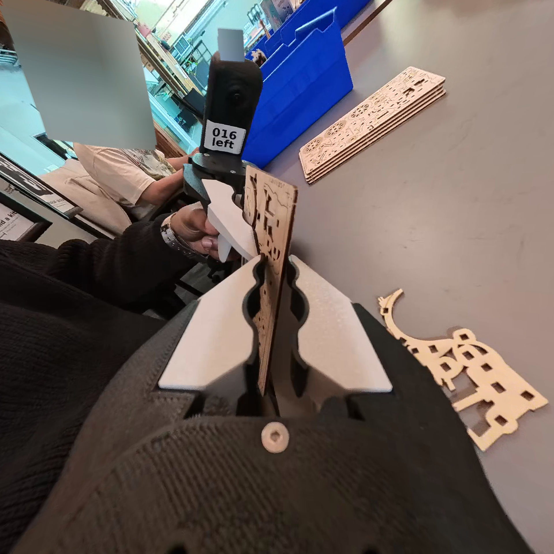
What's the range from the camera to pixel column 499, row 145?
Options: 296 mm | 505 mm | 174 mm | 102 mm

174 mm

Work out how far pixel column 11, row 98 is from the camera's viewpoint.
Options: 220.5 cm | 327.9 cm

327.9 cm

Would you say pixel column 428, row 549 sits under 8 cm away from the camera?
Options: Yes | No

Yes

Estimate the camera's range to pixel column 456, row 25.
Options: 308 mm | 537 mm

308 mm

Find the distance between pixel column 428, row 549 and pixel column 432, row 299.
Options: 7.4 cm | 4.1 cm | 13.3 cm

13.3 cm

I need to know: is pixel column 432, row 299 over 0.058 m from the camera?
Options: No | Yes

Yes

